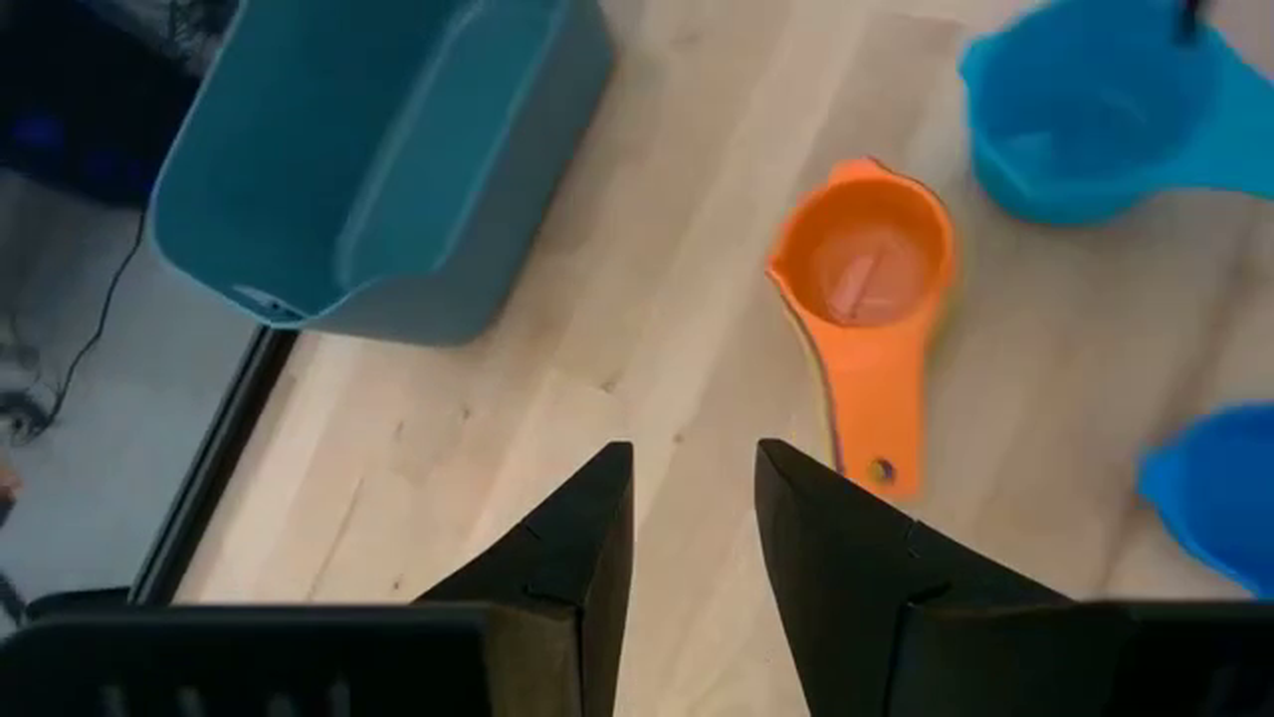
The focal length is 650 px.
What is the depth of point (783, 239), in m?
0.28
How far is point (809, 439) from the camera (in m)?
0.31
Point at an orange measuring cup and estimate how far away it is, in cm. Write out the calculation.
Pixel: (860, 269)
Opposite edges: (832, 448), (877, 163)
Apparent span = sqrt((877 - 832)^2 + (448 - 163)^2) = 289 px
Actual span ≈ 12.2 cm
Distance = focal length * actual span / apparent span = 650 * 12.2 / 289 = 27.4 cm
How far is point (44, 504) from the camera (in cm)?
194.1
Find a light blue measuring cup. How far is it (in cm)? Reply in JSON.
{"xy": [1121, 112], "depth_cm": 26.7}
